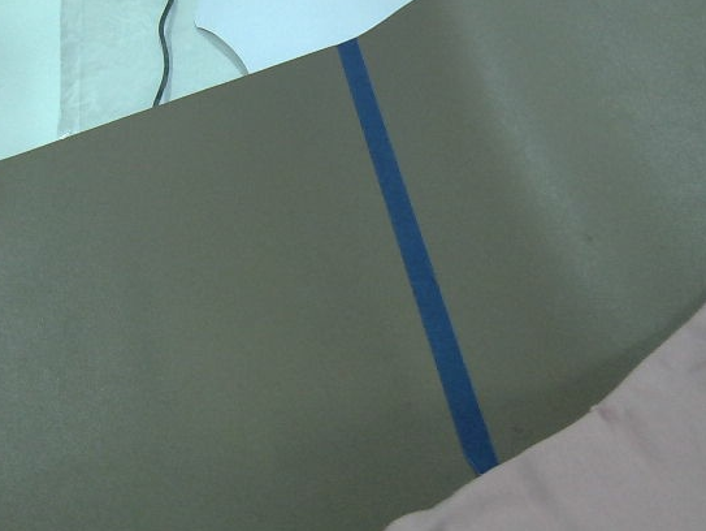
<question>What's the difference between how far pixel <172, 371> is and how far pixel <633, 453> is from the camera?</question>
<answer>My estimate is 3.9 centimetres.</answer>
<question>If you measured from the camera, how much farther would pixel <226, 8> be than pixel <701, 434>?</question>
<answer>26.4 centimetres more distance.</answer>
<question>Looking at this photo, what's the depth of pixel <200, 258>?</question>
<answer>Roughly 25.2 centimetres.</answer>
